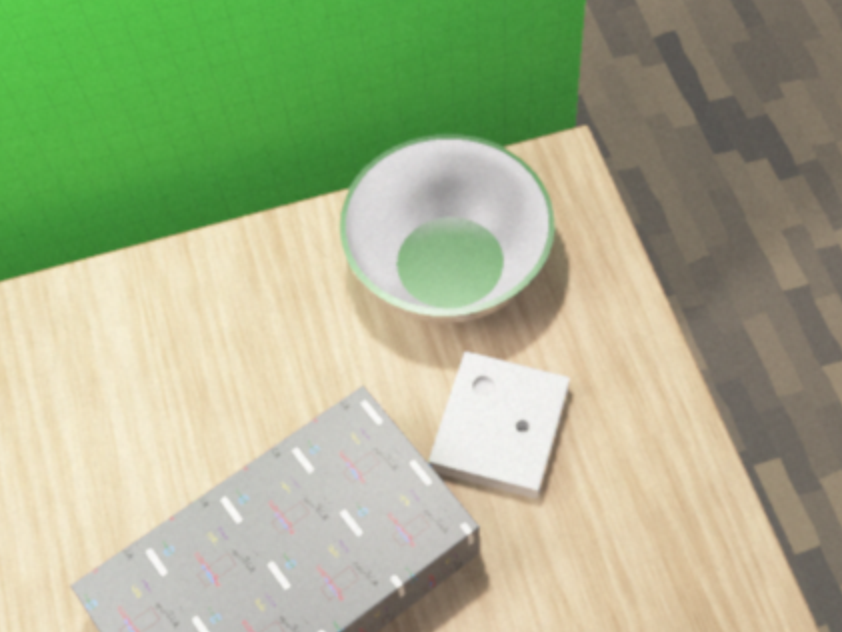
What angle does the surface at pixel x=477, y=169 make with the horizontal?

64°

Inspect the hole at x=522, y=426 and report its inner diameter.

1.0 cm

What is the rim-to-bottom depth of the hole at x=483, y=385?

0.7 cm

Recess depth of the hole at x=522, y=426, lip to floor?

1.2 cm

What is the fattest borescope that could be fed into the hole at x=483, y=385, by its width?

1.5 cm

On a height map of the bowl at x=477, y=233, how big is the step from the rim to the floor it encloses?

5.3 cm

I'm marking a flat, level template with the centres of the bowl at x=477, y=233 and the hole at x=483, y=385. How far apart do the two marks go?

10.7 cm

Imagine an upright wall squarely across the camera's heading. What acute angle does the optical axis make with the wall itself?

29°

